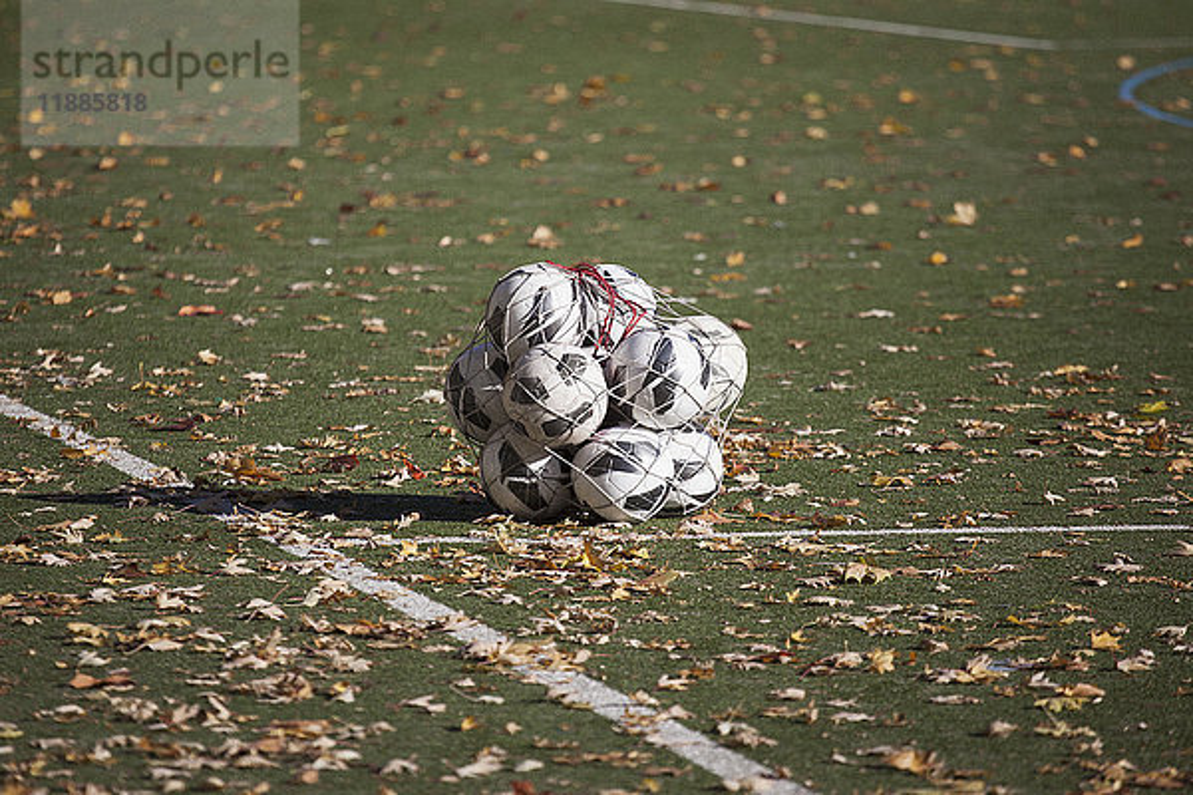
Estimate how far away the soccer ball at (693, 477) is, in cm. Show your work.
Opposite edges: (693, 431), (693, 512)
Real span ≈ 35.4 cm
Span in the image = 512 − 431 = 81 px
Focal length ≈ 3080 px
Depth = focal length × real span / span in the image = 3080 × 35.4 / 81 = 1346.1 cm
